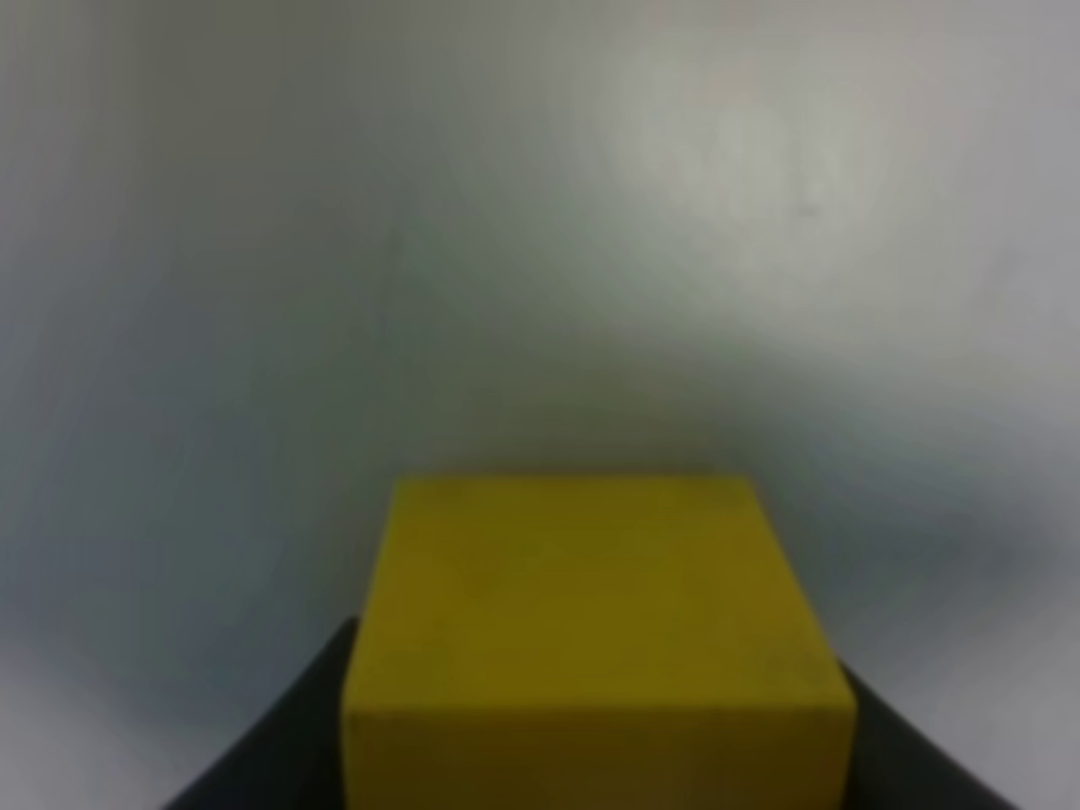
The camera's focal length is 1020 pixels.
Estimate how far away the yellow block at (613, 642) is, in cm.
8.9
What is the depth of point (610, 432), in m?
0.121
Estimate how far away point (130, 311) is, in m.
0.112
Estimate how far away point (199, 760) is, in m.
0.136
